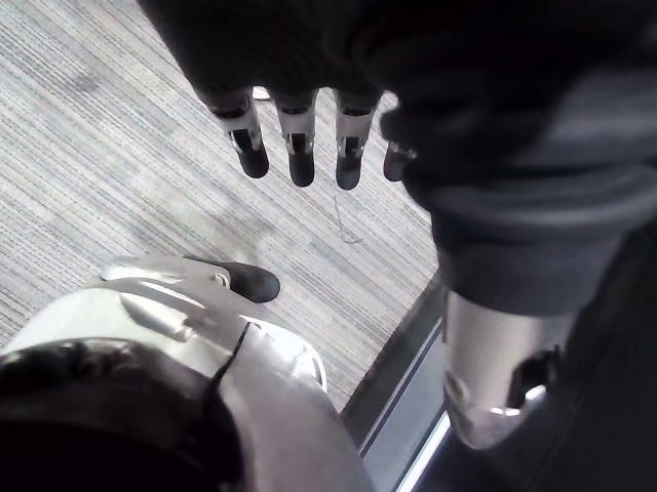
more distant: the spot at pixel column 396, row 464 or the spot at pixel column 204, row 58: The spot at pixel column 396, row 464.
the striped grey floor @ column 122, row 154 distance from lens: 20.2 inches.
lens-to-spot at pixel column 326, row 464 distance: 4.4 inches.
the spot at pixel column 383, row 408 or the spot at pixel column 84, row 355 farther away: The spot at pixel column 383, row 408.
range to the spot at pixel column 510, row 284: 2.7 inches.
